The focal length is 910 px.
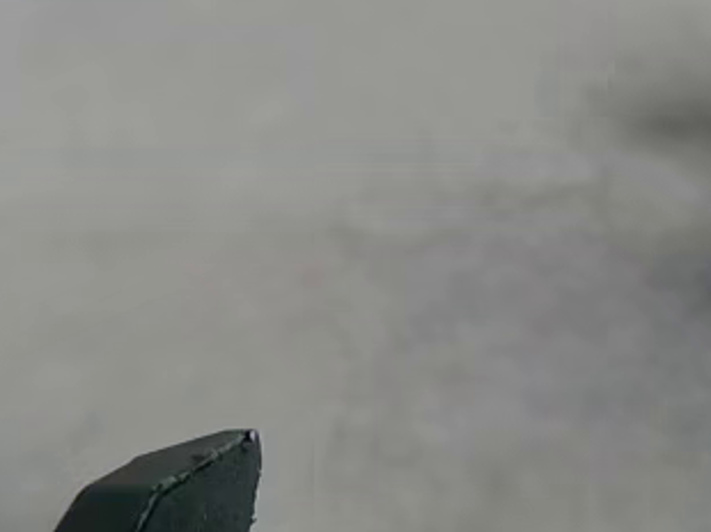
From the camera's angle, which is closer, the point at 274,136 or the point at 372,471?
the point at 372,471

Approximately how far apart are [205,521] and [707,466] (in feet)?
0.45

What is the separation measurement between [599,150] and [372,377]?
0.11 m

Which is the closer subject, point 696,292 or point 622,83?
point 696,292

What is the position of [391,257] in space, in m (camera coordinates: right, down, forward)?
(0.009, -0.002, 0.218)

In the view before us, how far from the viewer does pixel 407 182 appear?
239 mm

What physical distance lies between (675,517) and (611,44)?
0.18 m

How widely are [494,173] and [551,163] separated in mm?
19

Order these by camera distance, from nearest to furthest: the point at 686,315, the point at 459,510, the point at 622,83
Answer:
the point at 459,510 < the point at 686,315 < the point at 622,83

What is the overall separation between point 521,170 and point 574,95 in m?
0.05

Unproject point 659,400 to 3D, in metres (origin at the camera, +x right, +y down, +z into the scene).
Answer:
(0.069, 0.030, 0.200)

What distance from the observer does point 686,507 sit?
179mm

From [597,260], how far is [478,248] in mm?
32

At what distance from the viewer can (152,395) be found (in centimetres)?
17.9

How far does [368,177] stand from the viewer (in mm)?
238

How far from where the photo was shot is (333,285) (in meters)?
0.21

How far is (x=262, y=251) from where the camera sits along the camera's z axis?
0.699ft

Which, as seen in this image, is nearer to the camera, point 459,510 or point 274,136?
point 459,510

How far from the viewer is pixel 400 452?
17.8 cm

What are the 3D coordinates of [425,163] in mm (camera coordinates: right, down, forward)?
(19, -27, 245)

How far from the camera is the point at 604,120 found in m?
0.28

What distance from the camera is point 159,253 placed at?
20.8 centimetres

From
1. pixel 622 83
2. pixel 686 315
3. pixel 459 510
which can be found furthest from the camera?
pixel 622 83
